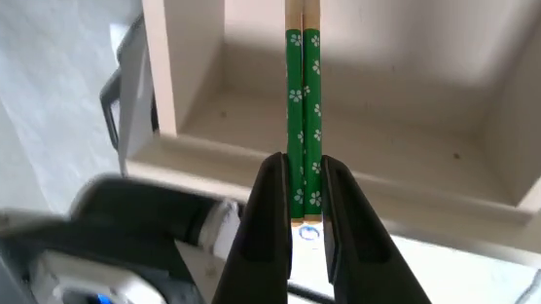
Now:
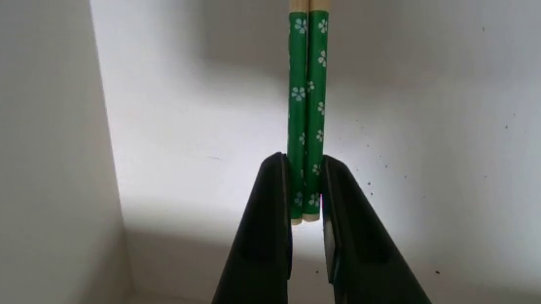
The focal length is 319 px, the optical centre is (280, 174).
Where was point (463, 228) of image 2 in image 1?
[412, 39]
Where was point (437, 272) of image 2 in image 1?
[398, 70]
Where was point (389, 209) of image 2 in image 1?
[374, 28]
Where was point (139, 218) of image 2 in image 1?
[233, 38]
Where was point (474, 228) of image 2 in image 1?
[418, 39]
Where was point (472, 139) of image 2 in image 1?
out of view
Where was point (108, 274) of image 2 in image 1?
[217, 67]
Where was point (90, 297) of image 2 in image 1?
[212, 74]
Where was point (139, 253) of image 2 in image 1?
[230, 63]
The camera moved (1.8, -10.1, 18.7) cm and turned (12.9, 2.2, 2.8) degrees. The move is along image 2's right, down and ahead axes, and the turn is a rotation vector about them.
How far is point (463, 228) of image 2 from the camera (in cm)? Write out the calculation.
Match in image 1: (412, 39)
Lens distortion: small
With the camera's turn undone = (412, 39) rotated by (-12.9, -2.2, -2.8) degrees = (385, 113)
Disparity in y = 113 - 228 = -115 px
Pixels from centre = 113 - 174 = -61 px
Depth = (focal length · move down - pixels from centre · move ahead) / disparity = (319 · (-10.1) - (-61) · 18.7) / (-115) = (-3221.9 - (-1140.7)) / (-115) = -2081.2 / (-115) = 18.1 cm
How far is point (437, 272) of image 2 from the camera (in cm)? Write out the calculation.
Match in image 1: (398, 70)
Lens distortion: small
With the camera's turn undone = (398, 70) rotated by (-12.9, -2.2, -2.8) degrees = (376, 141)
Disparity in y = 141 - 272 = -131 px
Pixels from centre = 141 - 174 = -33 px
Depth = (focal length · move down - pixels from centre · move ahead) / disparity = (319 · (-10.1) - (-33) · 18.7) / (-131) = (-3221.9 - (-617.1)) / (-131) = -2604.8 / (-131) = 19.9 cm
